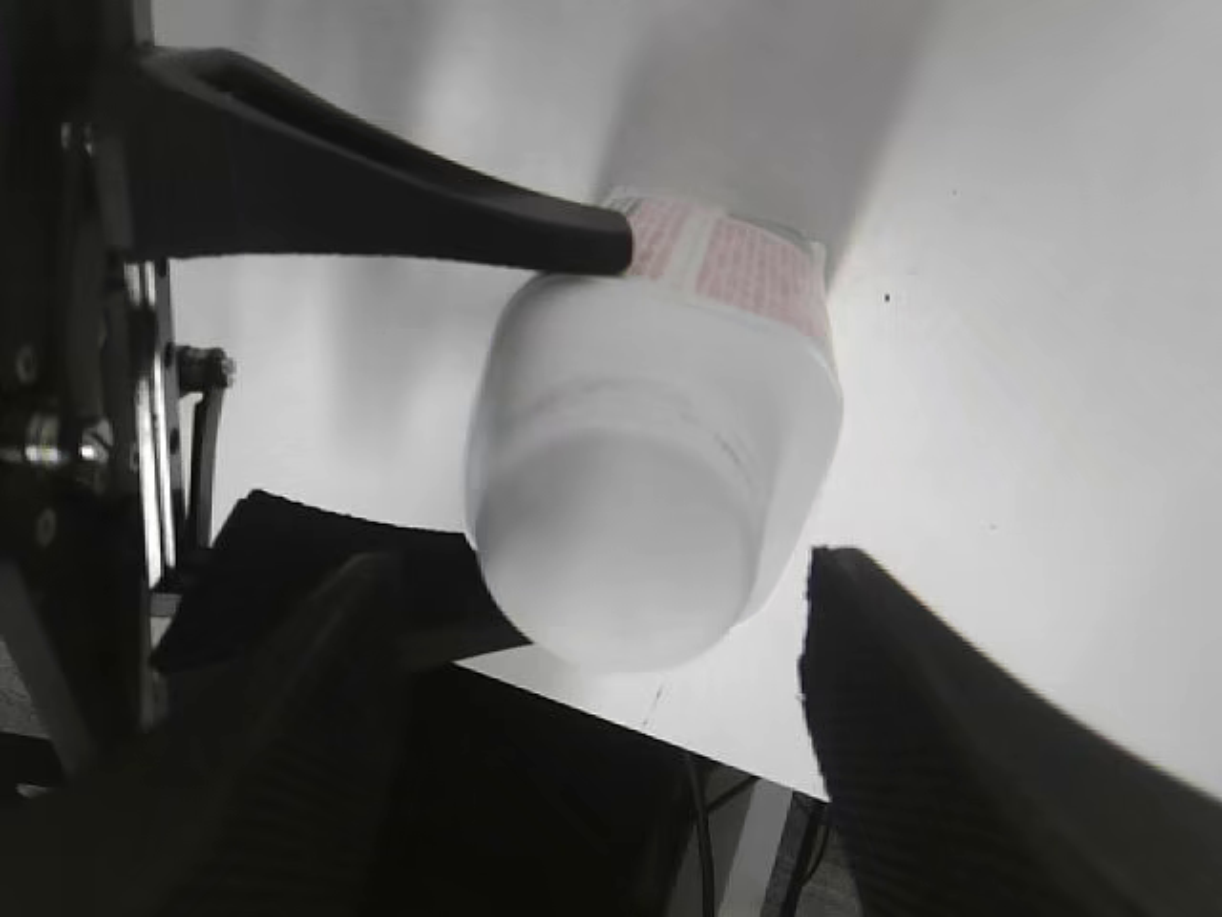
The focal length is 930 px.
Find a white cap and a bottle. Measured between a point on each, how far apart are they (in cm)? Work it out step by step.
White cap: pixel (617, 543), depth: about 12.1 cm
Bottle: pixel (655, 421), depth: about 12.2 cm
Gap in the image plane: about 1.7 cm
Depth gap = 12.2 - 12.1 = 0.1 cm
Distance = sqrt(gap in the image plane^2 + depth gap^2) = sqrt(1.7^2 + 0.1^2) = 1.7 cm
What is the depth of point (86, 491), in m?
0.15
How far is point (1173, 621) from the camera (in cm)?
24.6
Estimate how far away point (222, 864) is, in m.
0.07
